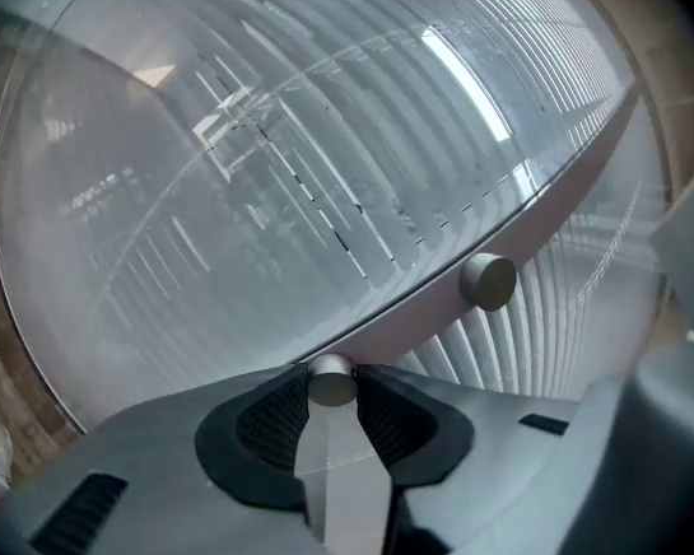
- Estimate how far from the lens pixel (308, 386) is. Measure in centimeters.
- ~9.6 cm
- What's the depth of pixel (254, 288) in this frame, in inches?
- ~4.9 in
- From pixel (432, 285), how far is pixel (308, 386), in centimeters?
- ~8.8 cm
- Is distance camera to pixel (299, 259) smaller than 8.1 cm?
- no
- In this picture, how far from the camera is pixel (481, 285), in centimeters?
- ~9.0 cm
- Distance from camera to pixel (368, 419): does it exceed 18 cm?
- no
